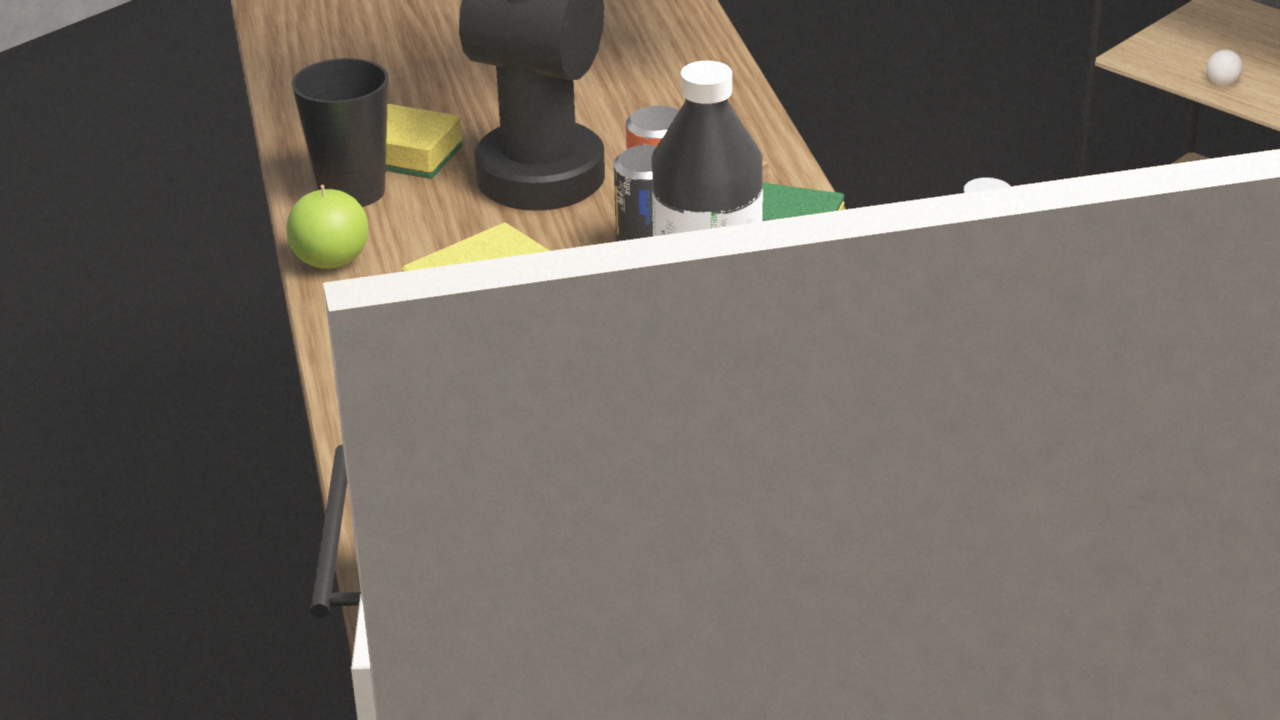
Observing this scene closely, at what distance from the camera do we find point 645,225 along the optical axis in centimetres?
178.7

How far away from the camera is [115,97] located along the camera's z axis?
3805 millimetres

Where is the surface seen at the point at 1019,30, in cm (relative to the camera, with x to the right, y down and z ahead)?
(67.5, -58.6, 394.1)

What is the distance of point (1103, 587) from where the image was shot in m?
0.98

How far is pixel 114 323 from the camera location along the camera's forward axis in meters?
3.22

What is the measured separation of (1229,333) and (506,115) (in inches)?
44.40

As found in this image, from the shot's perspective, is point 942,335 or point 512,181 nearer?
point 942,335

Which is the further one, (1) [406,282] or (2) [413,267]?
(2) [413,267]

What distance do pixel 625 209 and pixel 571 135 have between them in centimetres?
22.0

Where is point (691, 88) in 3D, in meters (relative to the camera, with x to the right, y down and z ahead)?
(0.031, -0.162, 1.321)

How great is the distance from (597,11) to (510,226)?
8.26 inches

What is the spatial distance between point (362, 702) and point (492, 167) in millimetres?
837

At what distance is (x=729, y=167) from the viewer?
52.52 inches

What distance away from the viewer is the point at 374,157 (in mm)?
1971

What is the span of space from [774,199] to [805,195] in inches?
1.10

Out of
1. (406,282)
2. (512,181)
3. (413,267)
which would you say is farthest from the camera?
(512,181)

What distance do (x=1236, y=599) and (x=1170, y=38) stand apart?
1.91 m

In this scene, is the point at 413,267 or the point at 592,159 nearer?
the point at 413,267

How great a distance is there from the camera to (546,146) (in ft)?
6.47

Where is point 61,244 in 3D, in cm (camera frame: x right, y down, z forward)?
(-88.9, -17.8, 340.4)

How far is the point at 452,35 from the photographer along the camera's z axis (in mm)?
2280

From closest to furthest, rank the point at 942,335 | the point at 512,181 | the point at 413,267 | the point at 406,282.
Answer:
the point at 406,282, the point at 942,335, the point at 413,267, the point at 512,181

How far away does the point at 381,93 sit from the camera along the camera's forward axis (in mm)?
1940
